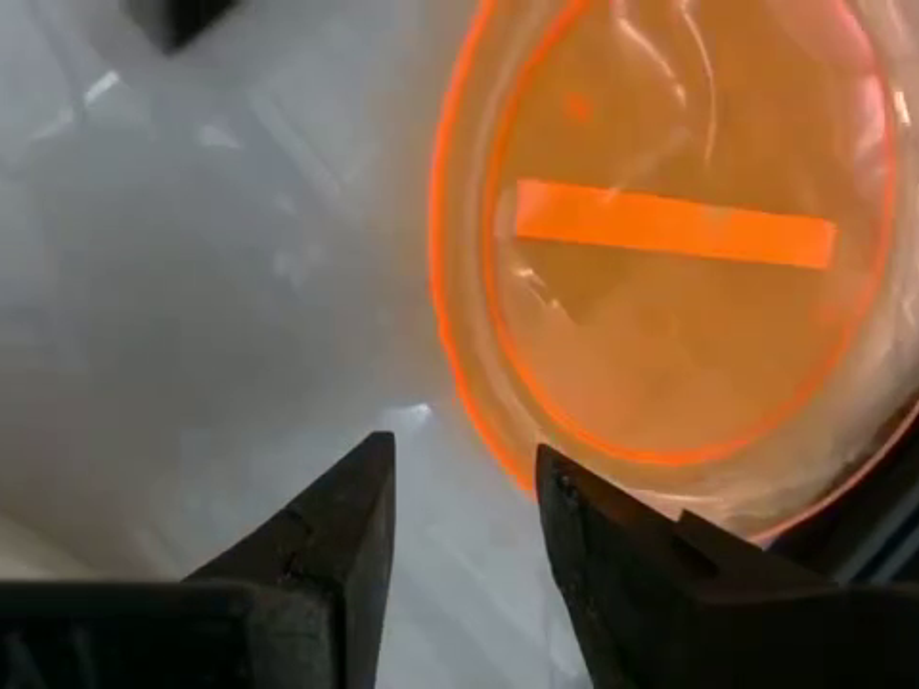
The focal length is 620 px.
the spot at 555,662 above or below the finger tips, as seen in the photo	below
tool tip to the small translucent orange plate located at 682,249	0.08 m
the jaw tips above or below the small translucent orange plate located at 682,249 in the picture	below
